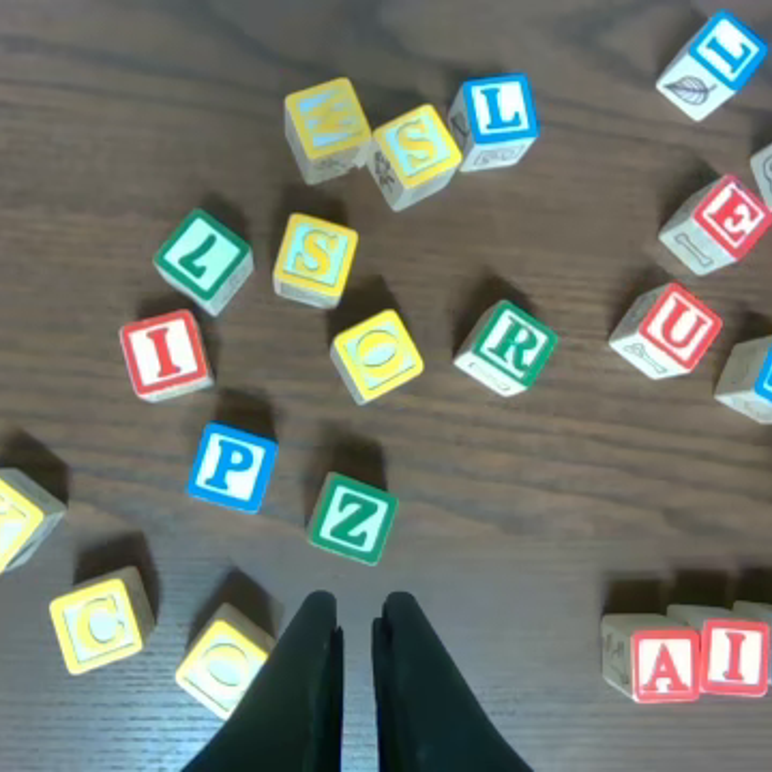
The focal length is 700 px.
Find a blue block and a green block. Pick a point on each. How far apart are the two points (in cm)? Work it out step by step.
Blue block: at (234, 459), depth: about 28.1 cm
Green block: at (354, 511), depth: about 28.4 cm
Offset across the image: about 5.3 cm
Depth offset = 28.4 - 28.1 = 0.3 cm
Total distance = sqrt(offset across the image^2 + depth offset^2) = sqrt(5.3^2 + 0.3^2) = 5.3 cm
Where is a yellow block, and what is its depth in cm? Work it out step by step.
Position in the image: (101, 612)
Edges: (90, 583), (116, 658)
Size in pixels = sqrt((116 - 90)^2 + (658 - 583)^2) = 79 px
Real size: about 3.1 cm
Depth = focal length * real size / size in pixels = 700 * 3.1 / 79 = 27.5 cm
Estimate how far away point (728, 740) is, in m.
0.320
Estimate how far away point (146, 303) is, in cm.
31.4
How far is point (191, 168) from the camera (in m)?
0.322
